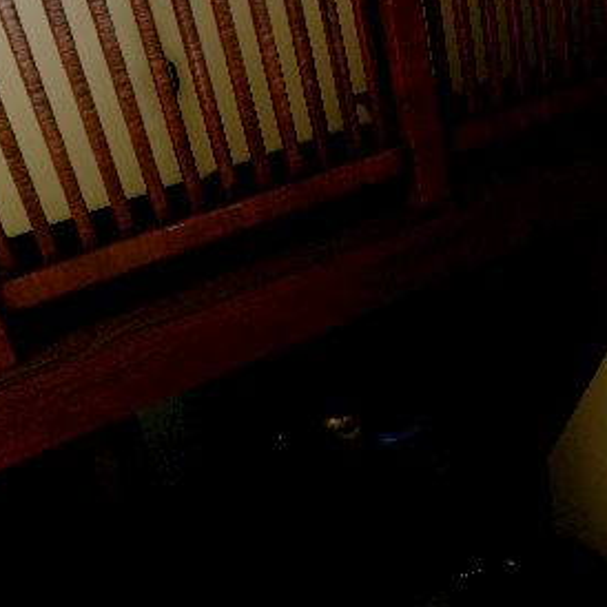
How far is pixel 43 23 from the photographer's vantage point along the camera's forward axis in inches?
107

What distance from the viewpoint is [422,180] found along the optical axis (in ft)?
6.09

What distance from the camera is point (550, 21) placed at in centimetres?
378

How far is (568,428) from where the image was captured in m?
3.52

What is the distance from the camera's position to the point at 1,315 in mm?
1468

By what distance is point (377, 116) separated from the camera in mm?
1791

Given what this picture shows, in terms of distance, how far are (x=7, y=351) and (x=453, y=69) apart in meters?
2.80

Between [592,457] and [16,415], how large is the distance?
9.28ft

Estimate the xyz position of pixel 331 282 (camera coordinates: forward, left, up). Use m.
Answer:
(1.80, -0.07, 0.05)

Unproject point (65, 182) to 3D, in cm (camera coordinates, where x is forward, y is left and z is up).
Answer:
(149, 50, 25)

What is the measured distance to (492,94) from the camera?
194 centimetres

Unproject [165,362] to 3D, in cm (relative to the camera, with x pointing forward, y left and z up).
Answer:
(164, 32, -14)

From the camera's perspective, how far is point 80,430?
5.20 ft

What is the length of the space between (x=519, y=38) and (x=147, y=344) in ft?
4.15

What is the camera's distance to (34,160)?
280 cm
